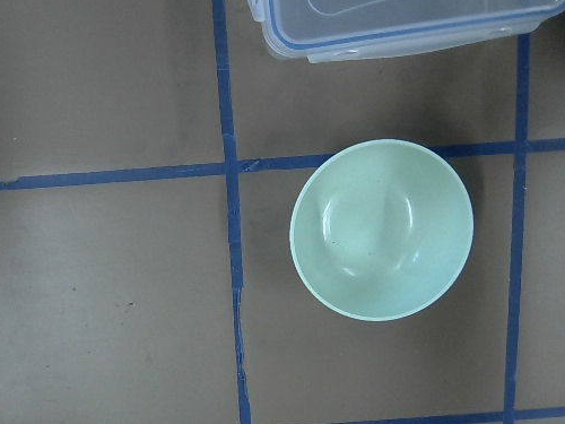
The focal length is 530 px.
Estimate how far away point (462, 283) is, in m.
0.456
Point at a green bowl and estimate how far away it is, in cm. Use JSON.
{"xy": [382, 222], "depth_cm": 44.2}
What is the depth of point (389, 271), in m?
0.444
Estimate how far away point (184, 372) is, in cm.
47.0
